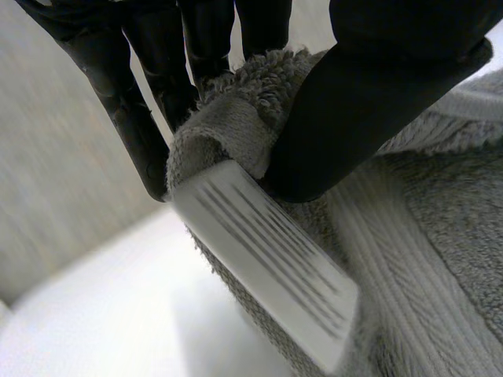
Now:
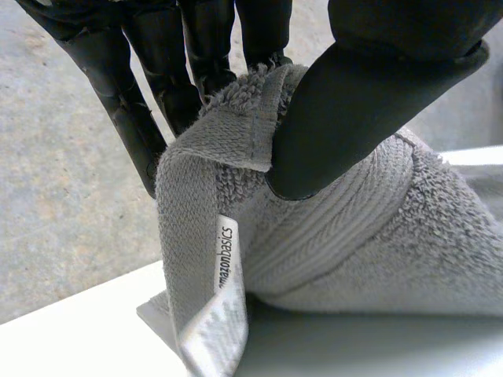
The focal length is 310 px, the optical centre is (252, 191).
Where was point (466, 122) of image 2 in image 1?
out of view
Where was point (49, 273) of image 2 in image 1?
[112, 212]
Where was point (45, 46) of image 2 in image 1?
out of view
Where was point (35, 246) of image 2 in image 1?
[94, 192]
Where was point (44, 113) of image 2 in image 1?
[61, 66]
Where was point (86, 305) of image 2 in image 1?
[151, 234]
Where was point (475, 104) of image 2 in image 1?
out of view
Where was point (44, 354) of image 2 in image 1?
[130, 276]
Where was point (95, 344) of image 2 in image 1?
[167, 265]
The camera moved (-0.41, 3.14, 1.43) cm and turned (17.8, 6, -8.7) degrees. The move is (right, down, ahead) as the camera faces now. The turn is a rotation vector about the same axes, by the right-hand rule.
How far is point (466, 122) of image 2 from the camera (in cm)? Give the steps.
Match in image 1: out of view, so can't triangulate
Estimated depth: about 105.1 cm
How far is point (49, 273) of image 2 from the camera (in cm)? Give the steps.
Match in image 1: (112, 212)
Lens distortion: small
With the camera's turn undone = (112, 212) rotated by (-17.8, -6, 8.7) degrees = (50, 290)
Parallax in y = 290 - 273 = 17 px
Pixels from centre = 290 - 191 = 99 px
Depth = (focal length * move down - pixels from centre * move ahead) / parallax = (310 * 3.14 - 99 * 1.43) / 17 = (973.4 - 141.57) / 17 = 831.83 / 17 = 48.9 cm
